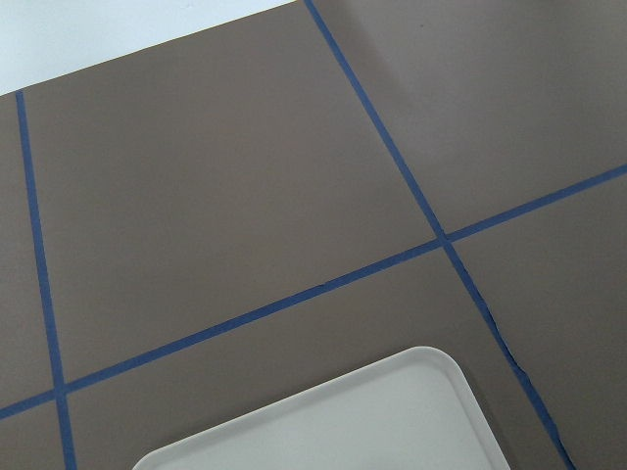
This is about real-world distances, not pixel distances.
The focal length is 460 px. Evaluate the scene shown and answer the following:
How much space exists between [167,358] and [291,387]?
0.402ft

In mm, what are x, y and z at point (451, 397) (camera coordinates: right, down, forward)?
(122, 142, 405)

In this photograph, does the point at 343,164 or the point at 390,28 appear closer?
the point at 343,164

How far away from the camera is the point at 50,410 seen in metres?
0.42

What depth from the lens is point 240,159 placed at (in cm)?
52.3

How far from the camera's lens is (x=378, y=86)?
556mm

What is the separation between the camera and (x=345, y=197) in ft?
1.63

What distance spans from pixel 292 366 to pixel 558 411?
0.780ft

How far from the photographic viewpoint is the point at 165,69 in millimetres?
587

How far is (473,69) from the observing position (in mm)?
559

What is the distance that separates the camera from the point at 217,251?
0.48 m

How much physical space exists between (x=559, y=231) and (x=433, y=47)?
0.28 meters

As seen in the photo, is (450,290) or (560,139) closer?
(450,290)

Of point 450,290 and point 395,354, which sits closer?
point 395,354

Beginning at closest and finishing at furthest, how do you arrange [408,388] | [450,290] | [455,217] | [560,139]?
[408,388], [450,290], [455,217], [560,139]

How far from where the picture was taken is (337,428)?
0.40 meters

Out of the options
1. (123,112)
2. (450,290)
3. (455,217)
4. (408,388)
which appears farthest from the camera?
(123,112)

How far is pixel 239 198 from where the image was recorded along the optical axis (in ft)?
1.65

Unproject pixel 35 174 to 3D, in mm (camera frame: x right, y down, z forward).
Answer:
(-325, -73, 530)

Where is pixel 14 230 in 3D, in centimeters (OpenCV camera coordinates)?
(-33.1, -0.8, 50.1)

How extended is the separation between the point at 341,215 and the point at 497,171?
178 mm

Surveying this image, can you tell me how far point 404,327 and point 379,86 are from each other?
29.6 cm

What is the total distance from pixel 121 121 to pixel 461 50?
1.412ft
